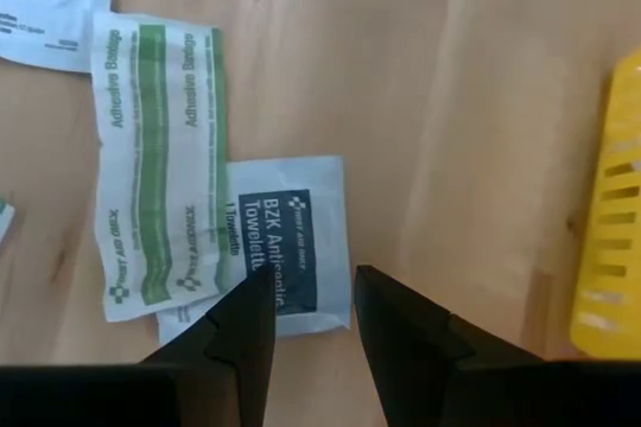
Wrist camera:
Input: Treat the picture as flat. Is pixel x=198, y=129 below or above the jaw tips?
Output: above
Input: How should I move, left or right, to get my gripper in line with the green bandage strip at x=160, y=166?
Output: left
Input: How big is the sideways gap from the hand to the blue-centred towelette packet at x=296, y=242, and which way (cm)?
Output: 0.7 to the left
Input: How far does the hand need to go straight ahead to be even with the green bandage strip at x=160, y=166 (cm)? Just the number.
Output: 0.8
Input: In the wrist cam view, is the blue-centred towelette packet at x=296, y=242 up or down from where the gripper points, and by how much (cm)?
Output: 0.9 up
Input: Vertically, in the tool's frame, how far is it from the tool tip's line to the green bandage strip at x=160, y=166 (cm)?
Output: 3.1 up
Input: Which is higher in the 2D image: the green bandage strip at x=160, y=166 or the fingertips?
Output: the green bandage strip at x=160, y=166
